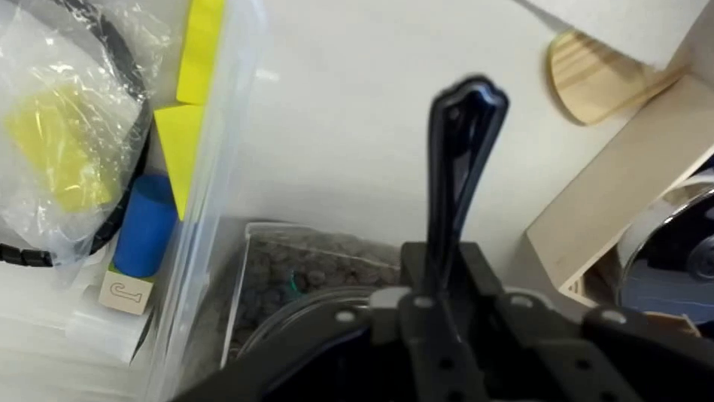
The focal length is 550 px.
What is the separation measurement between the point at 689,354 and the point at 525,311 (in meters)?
0.032

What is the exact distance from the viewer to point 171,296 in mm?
317

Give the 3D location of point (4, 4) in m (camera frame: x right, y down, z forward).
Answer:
(-0.173, -0.096, 0.269)

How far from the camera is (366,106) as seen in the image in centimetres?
32.8

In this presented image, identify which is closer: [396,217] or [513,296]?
[513,296]

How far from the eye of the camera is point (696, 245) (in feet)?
1.021

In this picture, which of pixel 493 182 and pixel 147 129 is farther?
pixel 493 182

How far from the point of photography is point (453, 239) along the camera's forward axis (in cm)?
15.0

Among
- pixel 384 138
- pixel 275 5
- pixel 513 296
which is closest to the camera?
pixel 513 296

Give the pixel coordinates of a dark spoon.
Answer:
(465,139)

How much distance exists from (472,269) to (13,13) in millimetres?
261

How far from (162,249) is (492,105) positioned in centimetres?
25.9

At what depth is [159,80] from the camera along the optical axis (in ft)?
0.984

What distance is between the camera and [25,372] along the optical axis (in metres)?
0.420

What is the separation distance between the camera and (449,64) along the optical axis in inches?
12.47

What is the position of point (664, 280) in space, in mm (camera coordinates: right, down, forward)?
(178, 46, 324)

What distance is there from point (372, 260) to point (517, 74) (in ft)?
0.444

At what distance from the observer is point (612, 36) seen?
30.0cm
